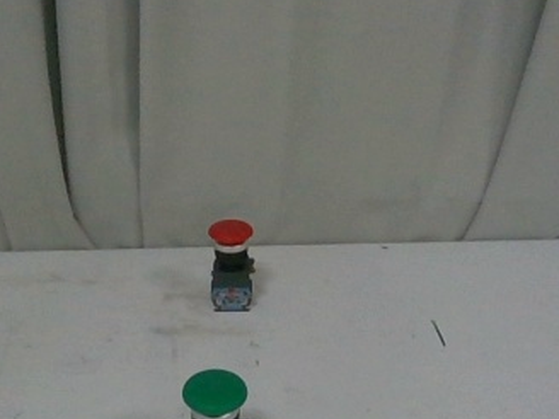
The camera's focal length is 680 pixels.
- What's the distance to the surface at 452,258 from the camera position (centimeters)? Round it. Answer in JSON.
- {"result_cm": 70}
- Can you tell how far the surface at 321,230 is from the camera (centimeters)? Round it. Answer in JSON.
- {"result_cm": 70}
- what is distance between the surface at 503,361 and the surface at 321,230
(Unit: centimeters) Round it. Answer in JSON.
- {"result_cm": 23}
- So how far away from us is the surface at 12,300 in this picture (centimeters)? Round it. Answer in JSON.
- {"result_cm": 60}
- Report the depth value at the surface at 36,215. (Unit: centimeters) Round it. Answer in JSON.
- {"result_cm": 66}
